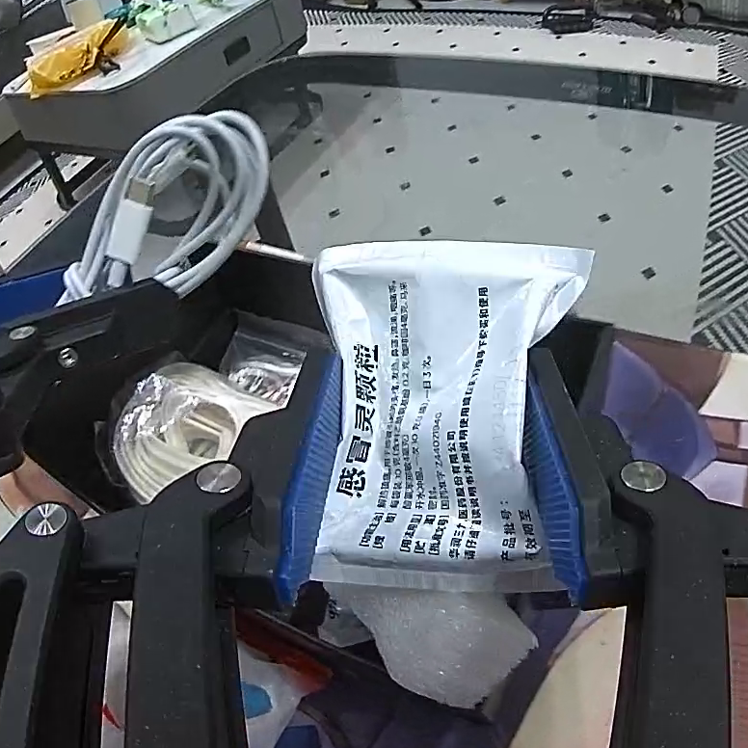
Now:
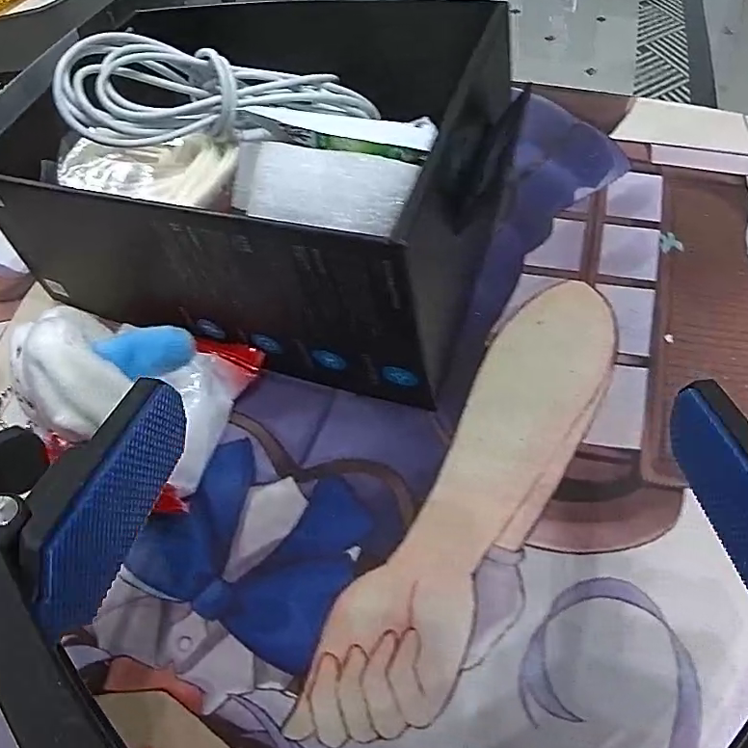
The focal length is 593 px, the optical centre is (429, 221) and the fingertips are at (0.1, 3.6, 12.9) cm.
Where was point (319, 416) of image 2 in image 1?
[382, 718]
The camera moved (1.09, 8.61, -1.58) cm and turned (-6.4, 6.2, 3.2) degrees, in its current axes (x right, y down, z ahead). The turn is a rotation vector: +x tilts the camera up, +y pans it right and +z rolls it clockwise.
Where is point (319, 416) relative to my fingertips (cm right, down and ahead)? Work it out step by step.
In image 1: (382, 718)
Lens distortion: too large to triangulate
Estimated depth ~ 17.4 cm
Right of the camera ~ -3.4 cm
Down from the camera ~ 6.0 cm
From the fingertips = (right, down, depth) - fingertips = (-3.4, 6.0, 17.4) - (0.1, 3.6, 12.9) = (-3.5, 2.4, 4.5) cm
Between the fingers? no
